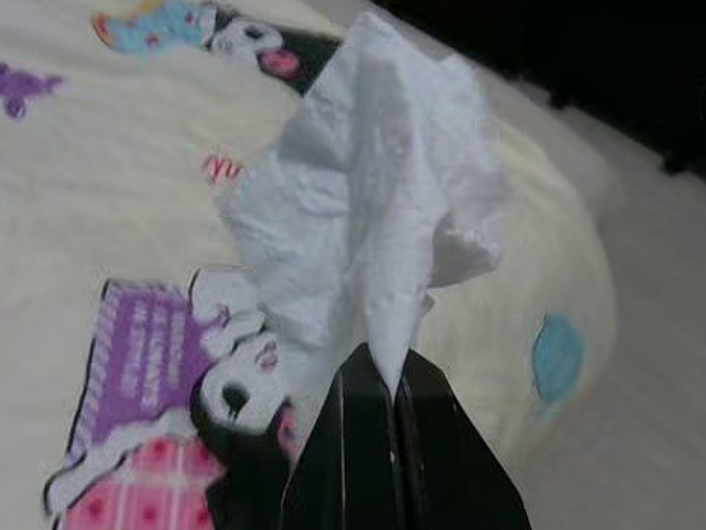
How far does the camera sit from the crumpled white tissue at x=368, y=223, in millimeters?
It's roughly 129 millimeters from the lens.
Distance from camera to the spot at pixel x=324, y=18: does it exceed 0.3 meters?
Yes.
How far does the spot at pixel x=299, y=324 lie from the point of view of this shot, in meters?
0.144 meters from the camera.
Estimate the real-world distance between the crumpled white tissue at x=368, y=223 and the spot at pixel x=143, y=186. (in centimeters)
That's roughly 45.1 centimeters.
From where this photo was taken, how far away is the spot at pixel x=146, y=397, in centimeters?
It's roughly 38.5 centimeters from the lens.
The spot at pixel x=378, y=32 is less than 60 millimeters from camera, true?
No.
